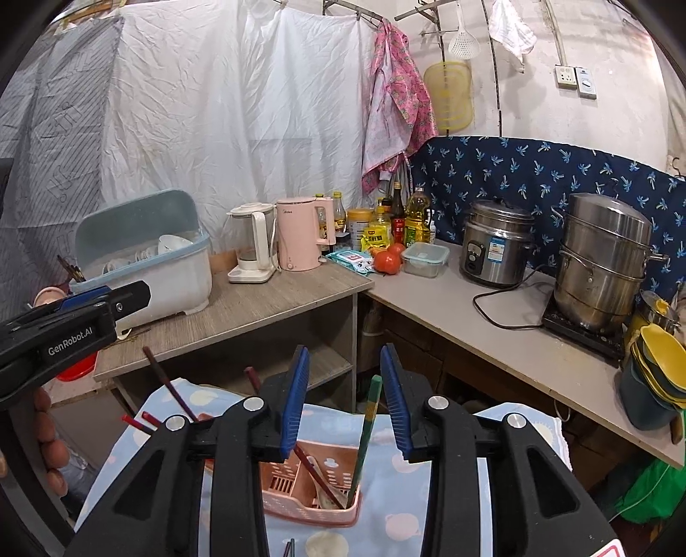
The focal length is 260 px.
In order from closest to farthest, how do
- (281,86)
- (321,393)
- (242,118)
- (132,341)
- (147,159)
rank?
1. (132,341)
2. (147,159)
3. (242,118)
4. (281,86)
5. (321,393)

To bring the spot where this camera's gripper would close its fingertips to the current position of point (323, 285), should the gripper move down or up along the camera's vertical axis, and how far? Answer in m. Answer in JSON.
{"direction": "up", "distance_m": 0.045}

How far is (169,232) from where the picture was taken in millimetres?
657

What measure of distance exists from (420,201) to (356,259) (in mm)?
352

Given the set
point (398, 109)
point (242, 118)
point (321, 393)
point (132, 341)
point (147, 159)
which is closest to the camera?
point (132, 341)

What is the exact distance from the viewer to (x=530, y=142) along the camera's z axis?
70.1 centimetres

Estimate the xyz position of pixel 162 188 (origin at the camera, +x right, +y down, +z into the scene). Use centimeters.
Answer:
(-57.4, -31.5, 64.9)

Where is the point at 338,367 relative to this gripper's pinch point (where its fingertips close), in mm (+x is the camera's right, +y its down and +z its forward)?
(-26, 252, 811)

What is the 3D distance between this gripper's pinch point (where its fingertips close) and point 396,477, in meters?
0.293

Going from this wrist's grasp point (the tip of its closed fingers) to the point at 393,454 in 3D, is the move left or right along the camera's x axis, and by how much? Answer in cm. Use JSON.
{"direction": "right", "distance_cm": 7.1}

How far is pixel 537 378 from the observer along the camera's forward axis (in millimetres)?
418

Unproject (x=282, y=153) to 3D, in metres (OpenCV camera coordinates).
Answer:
(-0.230, -0.499, 0.878)

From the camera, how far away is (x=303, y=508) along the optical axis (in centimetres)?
19.0

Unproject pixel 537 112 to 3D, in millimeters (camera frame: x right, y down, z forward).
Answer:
(785, -721, 686)

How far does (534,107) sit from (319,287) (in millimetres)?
1128

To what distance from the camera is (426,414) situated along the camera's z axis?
0.074 meters

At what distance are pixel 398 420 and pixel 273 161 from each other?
97.7cm

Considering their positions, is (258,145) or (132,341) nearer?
(132,341)

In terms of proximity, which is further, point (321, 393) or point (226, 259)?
point (321, 393)

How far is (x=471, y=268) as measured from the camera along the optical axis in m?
0.802

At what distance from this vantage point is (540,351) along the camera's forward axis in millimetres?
488

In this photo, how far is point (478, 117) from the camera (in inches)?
36.00

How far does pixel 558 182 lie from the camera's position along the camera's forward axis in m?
0.675

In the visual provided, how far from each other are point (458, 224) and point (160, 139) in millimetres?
1262

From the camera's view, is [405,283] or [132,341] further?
[405,283]

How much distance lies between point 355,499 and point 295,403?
0.204 meters

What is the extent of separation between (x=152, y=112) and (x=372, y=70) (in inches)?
37.00
